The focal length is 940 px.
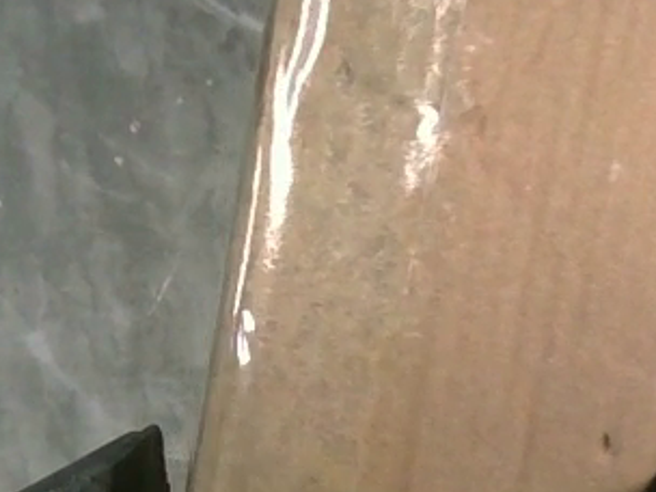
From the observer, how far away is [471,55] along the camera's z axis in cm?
11.3

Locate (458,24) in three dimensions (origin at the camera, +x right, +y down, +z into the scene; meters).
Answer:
(0.016, -0.026, 0.113)

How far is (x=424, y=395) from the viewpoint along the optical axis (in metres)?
0.110

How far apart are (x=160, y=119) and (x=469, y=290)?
19.5 cm

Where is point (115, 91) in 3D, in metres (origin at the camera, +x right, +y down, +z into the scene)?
(-0.061, -0.044, 0.288)

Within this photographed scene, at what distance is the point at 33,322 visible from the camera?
280 mm

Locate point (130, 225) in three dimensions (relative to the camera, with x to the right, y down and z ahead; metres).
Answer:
(-0.058, -0.005, 0.288)

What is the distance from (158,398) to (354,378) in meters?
0.186

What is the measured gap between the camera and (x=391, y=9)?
0.115 metres

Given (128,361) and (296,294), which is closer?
(296,294)

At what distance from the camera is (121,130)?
0.288 m

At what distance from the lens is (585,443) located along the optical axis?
116 mm

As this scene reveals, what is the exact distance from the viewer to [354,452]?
0.111 m

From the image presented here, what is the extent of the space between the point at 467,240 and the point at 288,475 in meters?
0.036

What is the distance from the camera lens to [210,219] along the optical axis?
11.53 inches

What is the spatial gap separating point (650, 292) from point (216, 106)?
7.75 inches

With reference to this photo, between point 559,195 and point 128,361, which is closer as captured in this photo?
point 559,195

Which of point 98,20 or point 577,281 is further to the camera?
point 98,20

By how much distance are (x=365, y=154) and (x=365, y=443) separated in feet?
0.113

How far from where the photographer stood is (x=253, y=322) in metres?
0.116

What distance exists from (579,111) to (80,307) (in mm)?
199
